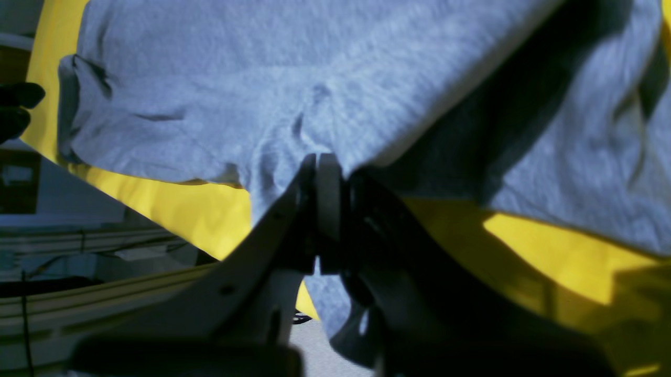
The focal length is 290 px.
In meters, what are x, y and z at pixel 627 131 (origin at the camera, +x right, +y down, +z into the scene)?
(0.107, -0.021, 0.104)

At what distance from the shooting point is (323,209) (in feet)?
0.315

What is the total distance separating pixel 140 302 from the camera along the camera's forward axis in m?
0.294

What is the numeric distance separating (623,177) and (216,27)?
11.69 inches

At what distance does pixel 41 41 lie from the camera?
53.9 cm

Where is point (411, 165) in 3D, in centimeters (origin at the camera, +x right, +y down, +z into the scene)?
(3.5, -1.1, 13.3)

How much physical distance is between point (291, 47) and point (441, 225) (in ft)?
0.500

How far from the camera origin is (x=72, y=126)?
0.399 m

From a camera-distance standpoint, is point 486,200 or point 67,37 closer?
point 486,200

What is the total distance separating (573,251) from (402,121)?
105 millimetres

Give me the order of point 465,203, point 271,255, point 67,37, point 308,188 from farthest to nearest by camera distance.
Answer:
point 67,37
point 465,203
point 308,188
point 271,255

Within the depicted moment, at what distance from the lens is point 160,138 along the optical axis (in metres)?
0.290

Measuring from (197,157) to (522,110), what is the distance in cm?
23.6

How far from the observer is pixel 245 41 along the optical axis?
23.4 cm

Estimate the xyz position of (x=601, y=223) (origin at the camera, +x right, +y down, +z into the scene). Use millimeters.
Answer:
(108, 14, 116)

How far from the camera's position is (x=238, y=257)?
0.224 ft

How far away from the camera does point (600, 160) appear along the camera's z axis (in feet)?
0.349

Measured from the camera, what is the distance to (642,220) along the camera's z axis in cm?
10.8

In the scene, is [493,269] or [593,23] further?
[493,269]

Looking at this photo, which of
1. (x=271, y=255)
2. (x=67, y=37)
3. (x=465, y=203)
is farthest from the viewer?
(x=67, y=37)

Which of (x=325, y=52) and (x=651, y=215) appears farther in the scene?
(x=325, y=52)

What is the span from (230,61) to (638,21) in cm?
25.3

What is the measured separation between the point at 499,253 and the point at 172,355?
152 millimetres
